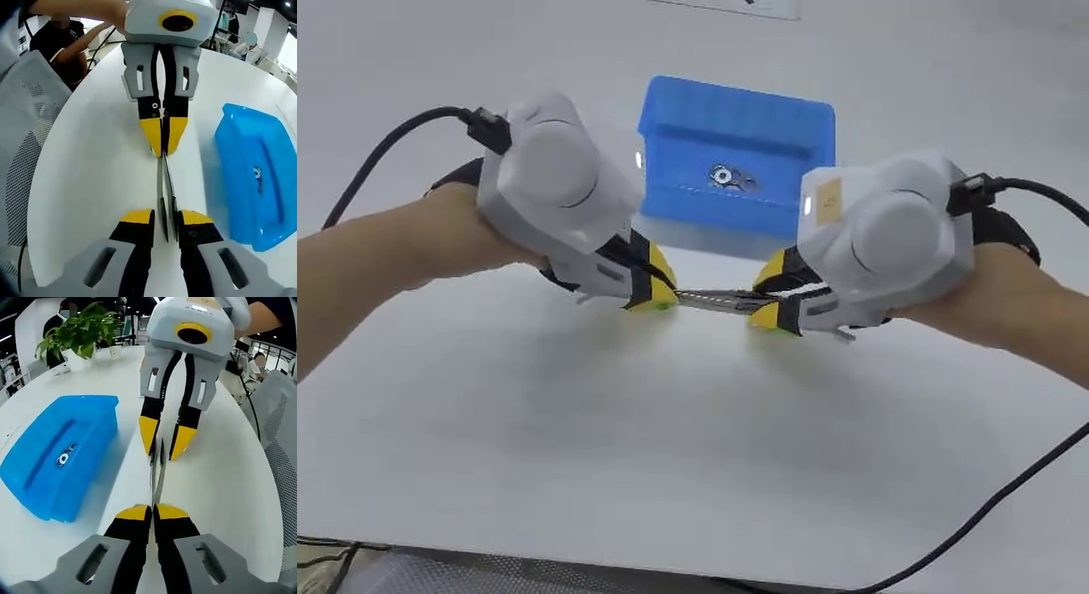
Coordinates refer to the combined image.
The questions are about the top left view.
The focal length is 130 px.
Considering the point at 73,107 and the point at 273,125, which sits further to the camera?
the point at 73,107

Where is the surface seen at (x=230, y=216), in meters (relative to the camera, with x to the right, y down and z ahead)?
(0.090, 0.077, 0.112)

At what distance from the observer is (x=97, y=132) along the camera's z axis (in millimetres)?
180

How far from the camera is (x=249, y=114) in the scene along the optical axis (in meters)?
0.14

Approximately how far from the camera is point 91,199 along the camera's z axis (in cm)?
13.0

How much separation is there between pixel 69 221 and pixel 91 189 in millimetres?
50

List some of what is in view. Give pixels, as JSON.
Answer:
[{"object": "grey mesh chair", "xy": [12, 161]}]

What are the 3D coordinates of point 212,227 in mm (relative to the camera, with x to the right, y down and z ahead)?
(40, 53, 68)

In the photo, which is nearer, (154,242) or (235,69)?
(154,242)

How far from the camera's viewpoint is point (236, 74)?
1.062 feet

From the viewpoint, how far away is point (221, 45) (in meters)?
1.42

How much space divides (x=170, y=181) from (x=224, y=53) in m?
2.48

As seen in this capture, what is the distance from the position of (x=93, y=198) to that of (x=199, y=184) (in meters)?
0.12

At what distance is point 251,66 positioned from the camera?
437 millimetres

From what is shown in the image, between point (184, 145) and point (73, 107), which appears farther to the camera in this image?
point (73, 107)

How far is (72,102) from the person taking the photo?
0.744 ft

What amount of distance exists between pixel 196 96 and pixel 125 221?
0.24 meters

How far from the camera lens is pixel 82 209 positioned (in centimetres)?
12.3
